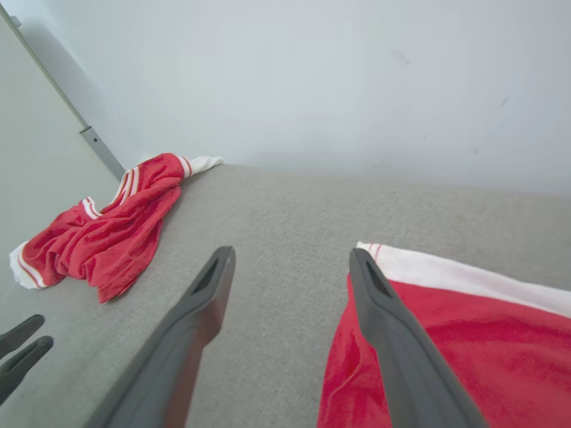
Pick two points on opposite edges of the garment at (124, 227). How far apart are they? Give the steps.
True span ≈ 32.8 cm
Edge pixels: (48, 286), (217, 157)
Apparent span = sqrt((217 - 48)^2 + (286 - 157)^2) = 213 px
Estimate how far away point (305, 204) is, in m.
0.365
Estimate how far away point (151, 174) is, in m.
0.453
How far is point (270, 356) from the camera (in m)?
0.228
